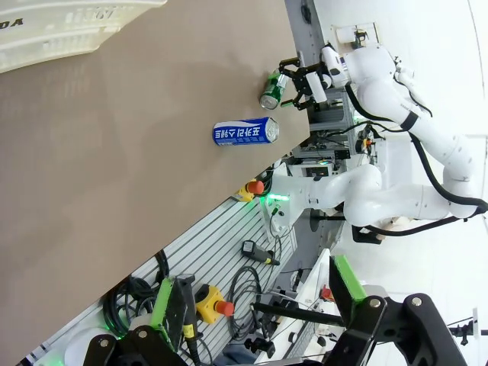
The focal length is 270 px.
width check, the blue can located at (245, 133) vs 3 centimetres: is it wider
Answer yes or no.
yes
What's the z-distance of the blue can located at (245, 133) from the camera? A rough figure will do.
Approximately 53 centimetres.
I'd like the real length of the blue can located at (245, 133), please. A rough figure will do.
I make the blue can located at (245, 133) about 14 centimetres.
